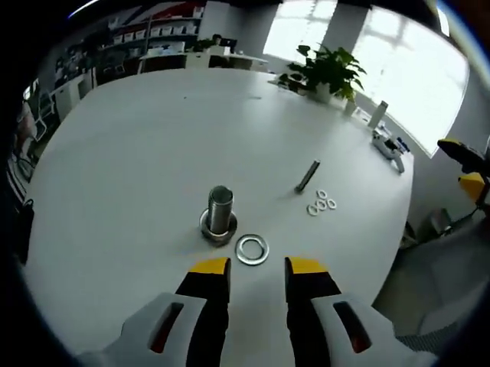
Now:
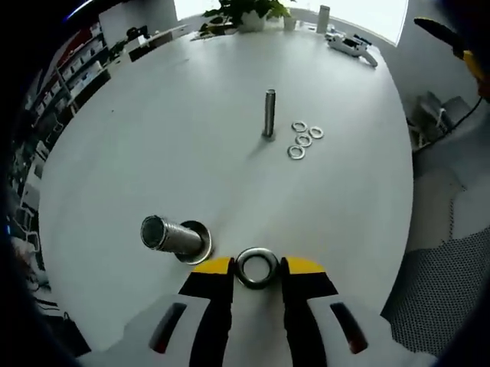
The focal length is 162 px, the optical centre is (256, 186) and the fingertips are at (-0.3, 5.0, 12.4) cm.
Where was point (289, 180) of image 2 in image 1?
[300, 225]
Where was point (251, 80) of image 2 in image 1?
[301, 143]
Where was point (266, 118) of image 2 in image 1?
[304, 177]
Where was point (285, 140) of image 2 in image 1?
[308, 198]
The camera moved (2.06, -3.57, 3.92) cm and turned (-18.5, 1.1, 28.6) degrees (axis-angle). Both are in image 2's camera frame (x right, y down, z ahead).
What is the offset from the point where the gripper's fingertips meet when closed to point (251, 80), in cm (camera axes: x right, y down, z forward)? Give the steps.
Match in image 1: (301, 143)
Lens distortion: too large to triangulate
Depth by eye ≈ 24.0 cm
Right of the camera ≈ -0.8 cm
Down from the camera ≈ -18.5 cm
From the fingertips = (right, down, depth) - fingertips = (-0.8, -18.5, 24.0) - (-0.3, 5.0, 12.4) = (-0.5, -23.5, 11.6) cm
Between the fingers? no
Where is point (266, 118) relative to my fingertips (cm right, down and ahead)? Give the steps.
Match in image 1: (304, 177)
Lens distortion: too large to triangulate
Depth by eye ≈ 15.1 cm
Right of the camera ≈ 1.0 cm
Down from the camera ≈ -6.8 cm
From the fingertips = (right, down, depth) - fingertips = (1.0, -6.8, 15.1) - (-0.3, 5.0, 12.4) = (1.3, -11.8, 2.7) cm
Between the fingers? no
